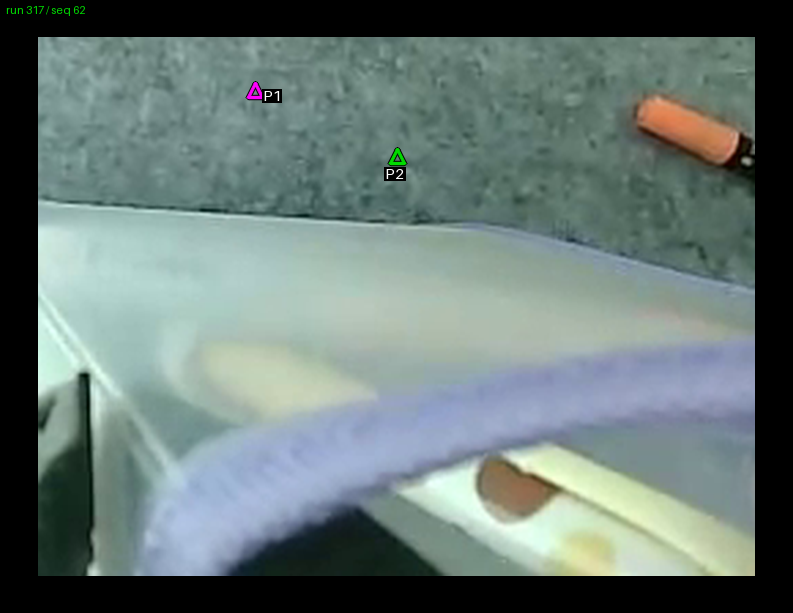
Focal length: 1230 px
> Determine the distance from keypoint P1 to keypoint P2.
4.1 centimetres
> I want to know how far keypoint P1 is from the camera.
30.9 centimetres
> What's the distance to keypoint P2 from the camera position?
32.0 centimetres
